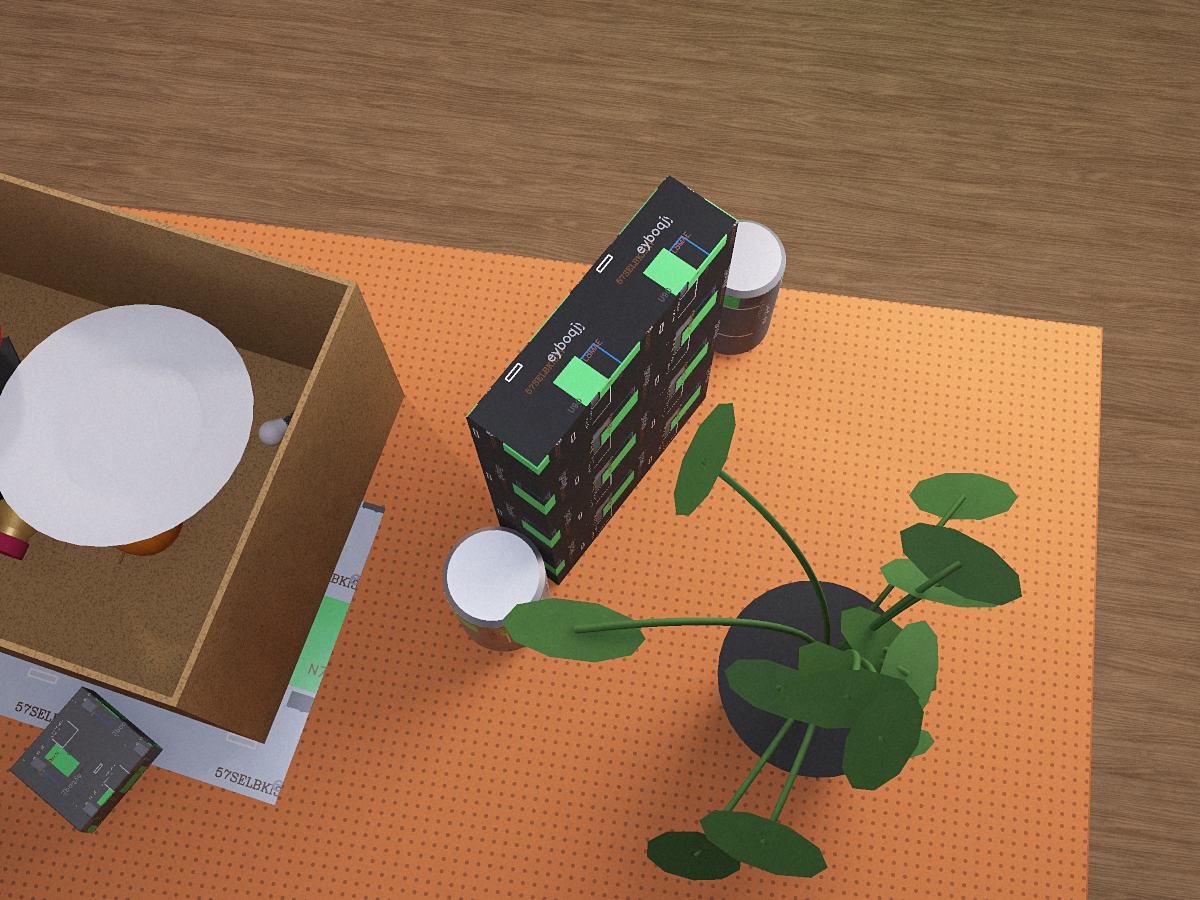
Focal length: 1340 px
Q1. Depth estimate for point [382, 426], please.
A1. ~1080 mm

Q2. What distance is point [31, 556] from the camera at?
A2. ~1075 mm

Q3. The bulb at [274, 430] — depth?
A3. ~1085 mm

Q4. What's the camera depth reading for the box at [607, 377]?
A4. ~787 mm

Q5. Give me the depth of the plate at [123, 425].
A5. ~951 mm

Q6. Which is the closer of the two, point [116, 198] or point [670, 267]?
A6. point [670, 267]

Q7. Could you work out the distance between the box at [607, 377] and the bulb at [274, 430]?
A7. ~401 mm

